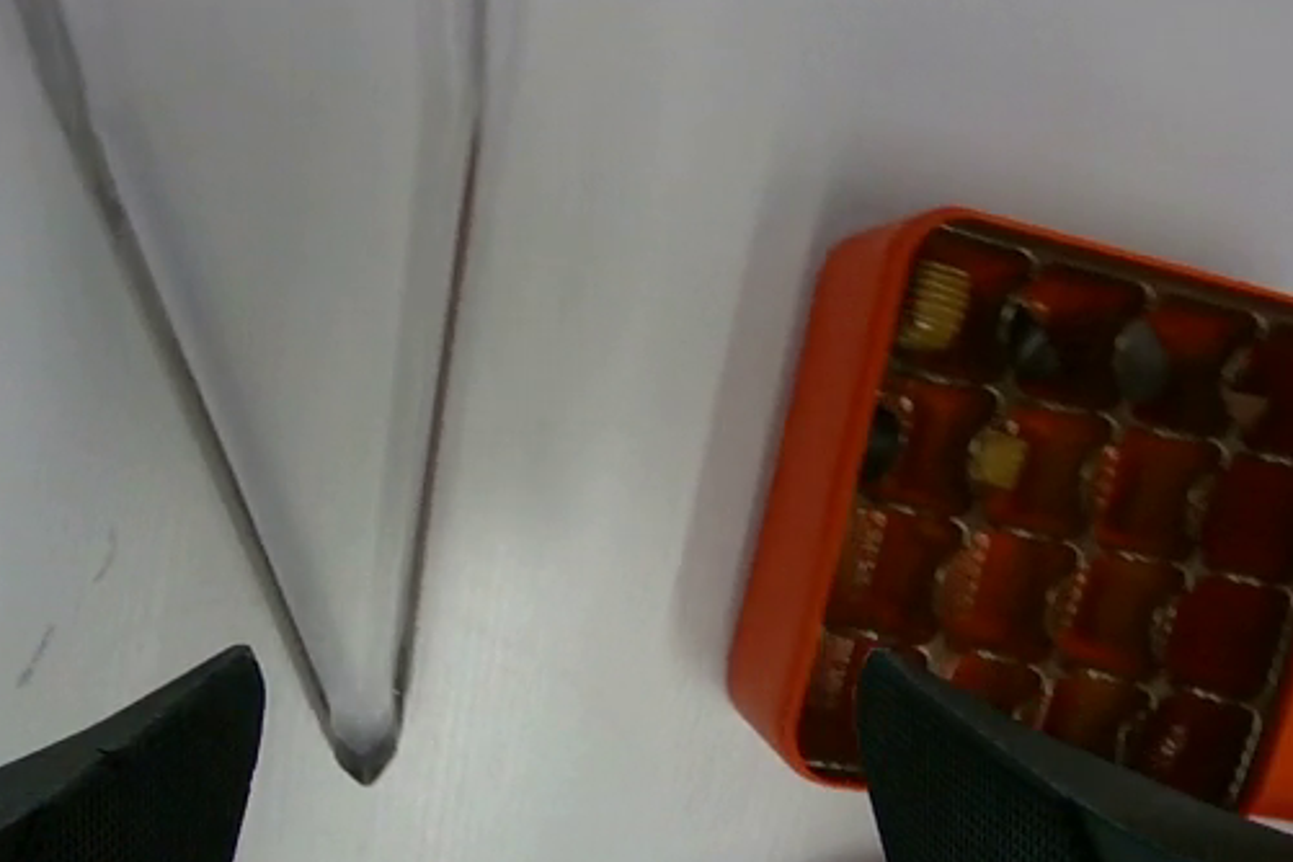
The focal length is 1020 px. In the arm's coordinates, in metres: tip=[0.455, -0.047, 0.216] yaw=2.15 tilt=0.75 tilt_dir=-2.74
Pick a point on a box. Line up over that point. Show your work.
Box: at (1085, 496)
Going straight down, the gripper lands at: (468, 520)
Gap right in the image ~ 0.217 m
Gap up in the image ~ 0.006 m
Image right, in the arm's axes = (cos(yaw), sin(yaw)) = (cos(2.15), sin(2.15)) = (-0.547, 0.837)
Image up, in the arm's axes = (-sin(yaw), cos(yaw)) = (-0.837, -0.547)
Move = gap right * image right + gap up * image up = 0.217 * (-0.547, 0.837) + 0.006 * (-0.837, -0.547) = (-0.124, 0.178) m
Goal = tip + move = (0.455, -0.047) + (-0.124, 0.178) = (0.331, 0.131) m
Distance to move = sqrt((-0.124)**2 + 0.178**2) = 0.217 m
Already lined up (within 0.02 m)? 0.217 >= 0.02, so no
